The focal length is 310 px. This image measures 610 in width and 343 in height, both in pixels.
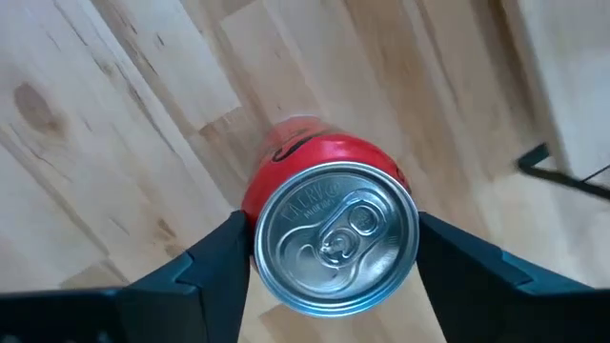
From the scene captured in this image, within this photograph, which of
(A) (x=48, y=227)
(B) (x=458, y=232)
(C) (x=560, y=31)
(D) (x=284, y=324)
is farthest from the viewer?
(D) (x=284, y=324)

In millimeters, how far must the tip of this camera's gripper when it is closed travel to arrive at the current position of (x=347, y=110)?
122

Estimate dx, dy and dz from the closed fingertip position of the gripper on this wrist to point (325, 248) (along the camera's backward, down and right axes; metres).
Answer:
(0.008, 0.006, -0.006)

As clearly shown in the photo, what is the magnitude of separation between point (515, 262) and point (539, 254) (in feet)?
0.84

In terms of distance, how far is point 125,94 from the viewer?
19.2 cm

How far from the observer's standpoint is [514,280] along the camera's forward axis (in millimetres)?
61

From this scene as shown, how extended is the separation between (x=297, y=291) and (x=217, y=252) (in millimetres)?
41

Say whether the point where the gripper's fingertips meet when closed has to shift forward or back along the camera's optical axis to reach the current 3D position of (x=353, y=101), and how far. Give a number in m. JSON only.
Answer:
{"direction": "forward", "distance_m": 0.104}

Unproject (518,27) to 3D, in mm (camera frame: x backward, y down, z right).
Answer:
(-176, -84, 119)

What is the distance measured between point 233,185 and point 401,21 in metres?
0.16

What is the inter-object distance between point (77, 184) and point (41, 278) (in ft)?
0.25

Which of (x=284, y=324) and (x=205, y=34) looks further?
(x=284, y=324)

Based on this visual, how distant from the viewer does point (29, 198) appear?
0.650ft

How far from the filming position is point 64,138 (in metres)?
0.19

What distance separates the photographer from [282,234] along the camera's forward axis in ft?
0.32

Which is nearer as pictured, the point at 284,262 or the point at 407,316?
the point at 284,262

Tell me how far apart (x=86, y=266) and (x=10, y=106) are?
112 mm

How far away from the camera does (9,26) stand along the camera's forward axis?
0.17m

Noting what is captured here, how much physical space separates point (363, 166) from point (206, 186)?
146 mm

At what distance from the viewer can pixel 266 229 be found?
96 mm

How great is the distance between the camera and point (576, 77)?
0.18 meters

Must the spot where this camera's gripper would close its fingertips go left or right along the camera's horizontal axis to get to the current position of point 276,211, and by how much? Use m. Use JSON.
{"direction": "left", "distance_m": 0.021}

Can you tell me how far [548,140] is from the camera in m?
0.20

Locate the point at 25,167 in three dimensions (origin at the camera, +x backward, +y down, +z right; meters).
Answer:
(-0.193, -0.003, -0.181)

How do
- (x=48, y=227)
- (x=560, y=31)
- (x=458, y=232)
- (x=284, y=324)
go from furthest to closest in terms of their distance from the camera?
(x=284, y=324), (x=48, y=227), (x=560, y=31), (x=458, y=232)

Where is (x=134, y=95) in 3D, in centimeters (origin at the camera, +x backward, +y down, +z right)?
(-19.3, -4.8, -11.0)

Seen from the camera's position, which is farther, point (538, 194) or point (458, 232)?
point (538, 194)
